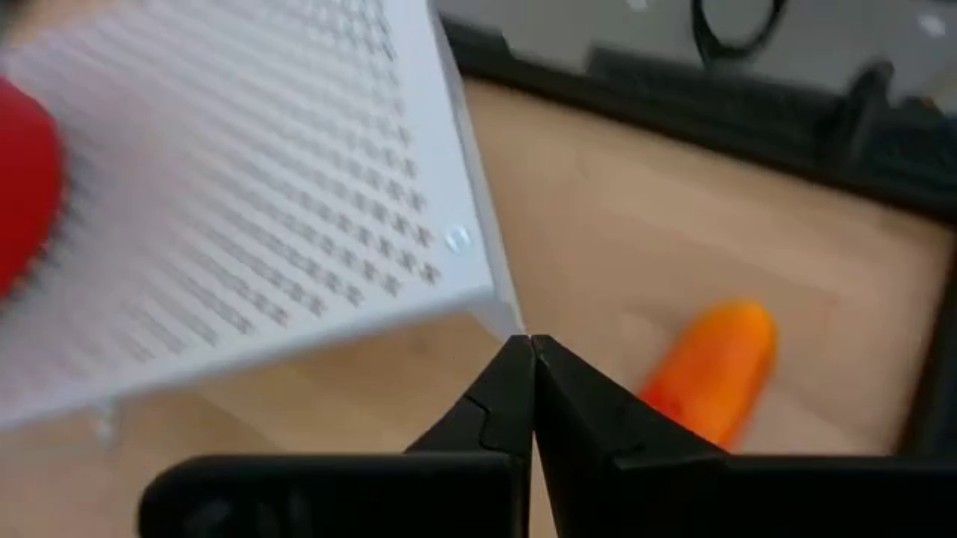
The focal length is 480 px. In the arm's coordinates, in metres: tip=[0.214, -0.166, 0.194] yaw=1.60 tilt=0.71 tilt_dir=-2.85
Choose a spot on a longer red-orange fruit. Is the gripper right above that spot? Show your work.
Longer red-orange fruit: at (709, 378)
Spot straight below the gripper: (569, 403)
Gap right in the picture ~ 0.073 m
Gap up in the picture ~ 0.009 m
Picture right, in the arm's axes = (cos(yaw), sin(yaw)) = (cos(1.60), sin(1.60)) = (-0.029, 1.000)
Picture up, in the arm's axes = (-sin(yaw), cos(yaw)) = (-1.000, -0.029)
Move = gap right * picture right + gap up * picture up = 0.073 * (-0.029, 1.000) + 0.009 * (-1.000, -0.029) = (-0.011, 0.073) m
New position = tip + move = (0.214, -0.166) + (-0.011, 0.073) = (0.203, -0.093) m
Length of the move = sqrt((-0.011)**2 + 0.073**2) = 0.074 m
Lined up (within 0.02 m)? 0.074 >= 0.02, so no
